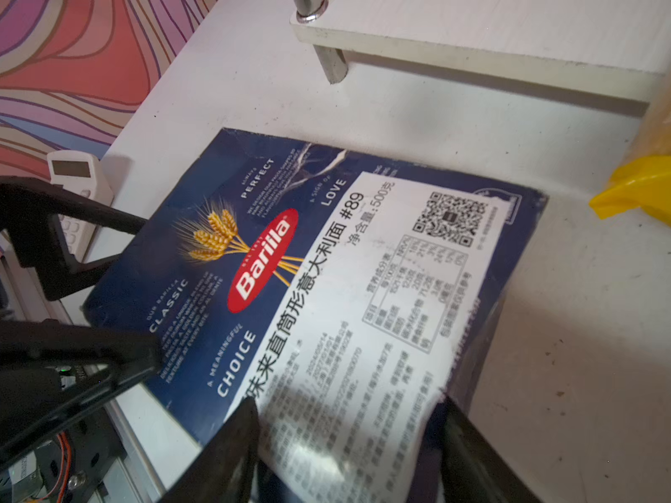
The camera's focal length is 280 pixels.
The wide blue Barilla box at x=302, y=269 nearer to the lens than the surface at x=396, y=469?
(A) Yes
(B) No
B
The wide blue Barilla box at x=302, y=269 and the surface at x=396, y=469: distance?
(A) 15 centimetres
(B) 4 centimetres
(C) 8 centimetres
C
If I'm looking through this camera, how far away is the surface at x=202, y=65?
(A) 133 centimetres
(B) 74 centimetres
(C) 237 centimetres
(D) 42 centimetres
D
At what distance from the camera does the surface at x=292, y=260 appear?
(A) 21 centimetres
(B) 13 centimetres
B
